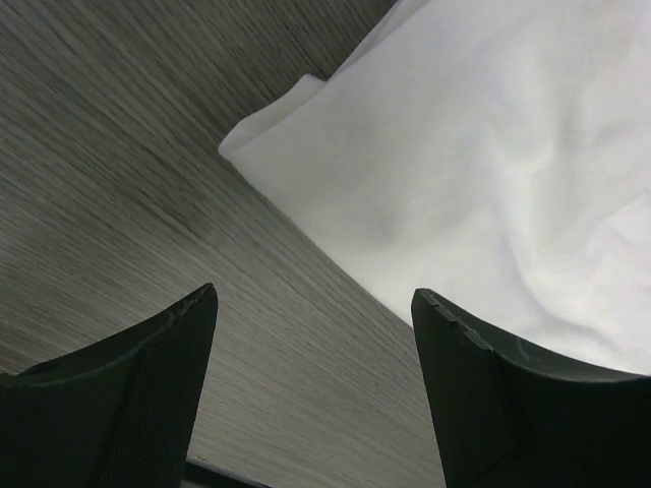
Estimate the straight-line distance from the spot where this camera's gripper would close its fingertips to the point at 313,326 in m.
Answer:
0.059

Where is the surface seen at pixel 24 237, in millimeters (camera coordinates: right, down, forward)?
(-113, -3, 148)

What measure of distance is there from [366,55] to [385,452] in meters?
0.266

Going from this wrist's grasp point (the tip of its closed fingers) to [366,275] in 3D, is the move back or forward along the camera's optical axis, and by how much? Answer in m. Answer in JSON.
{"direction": "forward", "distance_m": 0.042}

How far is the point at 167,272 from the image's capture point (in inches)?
6.64

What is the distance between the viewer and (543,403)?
64 millimetres

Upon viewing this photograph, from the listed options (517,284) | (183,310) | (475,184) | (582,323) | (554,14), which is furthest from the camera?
(582,323)

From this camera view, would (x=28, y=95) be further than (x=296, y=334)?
No

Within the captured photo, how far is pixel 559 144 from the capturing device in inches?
6.85

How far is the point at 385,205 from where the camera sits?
172 mm

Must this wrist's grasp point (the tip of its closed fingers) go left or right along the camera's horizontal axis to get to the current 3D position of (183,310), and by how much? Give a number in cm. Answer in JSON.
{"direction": "left", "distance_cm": 3.9}

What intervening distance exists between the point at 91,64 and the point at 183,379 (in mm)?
100

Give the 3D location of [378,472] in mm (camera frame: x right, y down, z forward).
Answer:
(40, 173, 303)

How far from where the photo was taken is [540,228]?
0.199m

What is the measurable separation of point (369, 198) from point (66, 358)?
12.1cm

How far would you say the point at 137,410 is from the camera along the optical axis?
3.32 inches

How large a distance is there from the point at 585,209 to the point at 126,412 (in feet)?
0.702

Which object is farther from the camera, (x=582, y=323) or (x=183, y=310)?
(x=582, y=323)

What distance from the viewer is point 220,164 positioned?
14.8 centimetres

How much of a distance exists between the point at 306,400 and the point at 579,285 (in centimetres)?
17.3

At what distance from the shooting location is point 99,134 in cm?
13.4

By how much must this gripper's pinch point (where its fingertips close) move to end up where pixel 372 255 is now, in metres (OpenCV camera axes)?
(0.025, -0.014, 0.036)

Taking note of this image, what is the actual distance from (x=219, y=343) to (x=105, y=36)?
0.447 feet

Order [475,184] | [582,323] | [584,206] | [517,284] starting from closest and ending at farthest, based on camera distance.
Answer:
[475,184]
[584,206]
[517,284]
[582,323]

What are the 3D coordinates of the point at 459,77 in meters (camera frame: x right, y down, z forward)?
(0.050, -0.063, 0.148)

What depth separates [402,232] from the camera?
0.182 m

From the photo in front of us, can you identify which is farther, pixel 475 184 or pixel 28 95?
pixel 475 184
